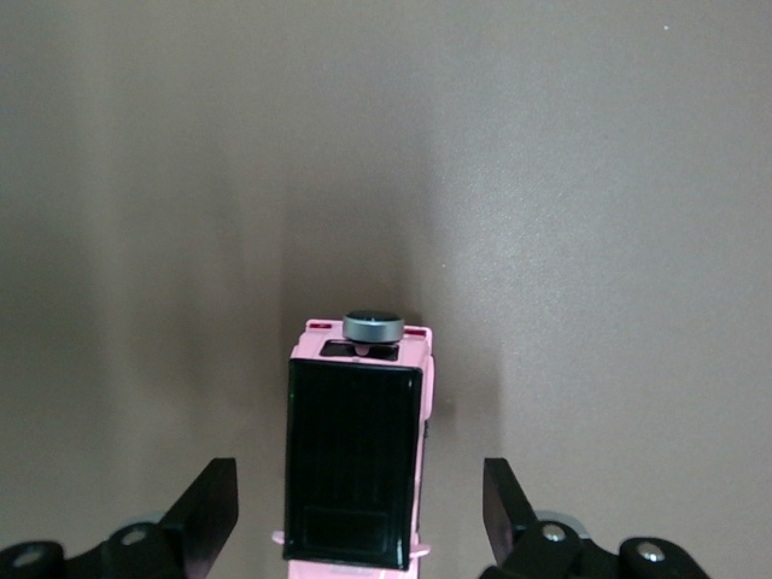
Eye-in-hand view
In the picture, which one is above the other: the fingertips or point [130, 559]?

The fingertips appear above point [130, 559] in the picture.

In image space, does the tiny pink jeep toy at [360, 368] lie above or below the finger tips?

The tiny pink jeep toy at [360, 368] appears above the finger tips in the image.

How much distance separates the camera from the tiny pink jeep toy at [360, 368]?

Its depth is about 14.4 cm.

